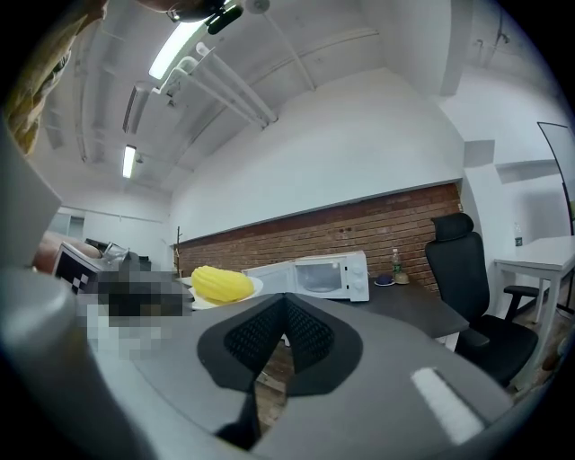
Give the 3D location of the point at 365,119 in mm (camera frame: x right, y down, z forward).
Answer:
(741, -1039, 990)

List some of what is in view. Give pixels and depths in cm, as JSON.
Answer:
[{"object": "microwave", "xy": [316, 274], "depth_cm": 84.9}, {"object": "corn", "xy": [220, 283], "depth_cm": 20.0}]

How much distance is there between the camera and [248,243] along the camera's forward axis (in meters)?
1.744

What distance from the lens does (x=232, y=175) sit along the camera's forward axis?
1861 mm

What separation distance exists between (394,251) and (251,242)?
1.542m

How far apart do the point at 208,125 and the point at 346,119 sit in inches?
81.76

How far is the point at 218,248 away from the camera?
208.6 centimetres

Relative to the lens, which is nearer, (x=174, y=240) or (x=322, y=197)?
(x=322, y=197)

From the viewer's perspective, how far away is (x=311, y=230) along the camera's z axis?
132.2 centimetres

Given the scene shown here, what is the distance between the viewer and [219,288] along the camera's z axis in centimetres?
19.7

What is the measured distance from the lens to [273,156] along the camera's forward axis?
1.488 m

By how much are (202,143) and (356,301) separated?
3.189 meters

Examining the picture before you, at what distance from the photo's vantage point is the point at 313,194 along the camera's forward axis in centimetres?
120.7

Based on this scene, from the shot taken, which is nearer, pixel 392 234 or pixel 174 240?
pixel 392 234

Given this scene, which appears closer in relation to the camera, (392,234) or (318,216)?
(392,234)

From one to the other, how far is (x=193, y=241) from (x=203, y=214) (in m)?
0.900

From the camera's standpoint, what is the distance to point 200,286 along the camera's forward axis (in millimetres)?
202

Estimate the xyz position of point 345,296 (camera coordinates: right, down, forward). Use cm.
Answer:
(31.4, 37.0, 66.3)
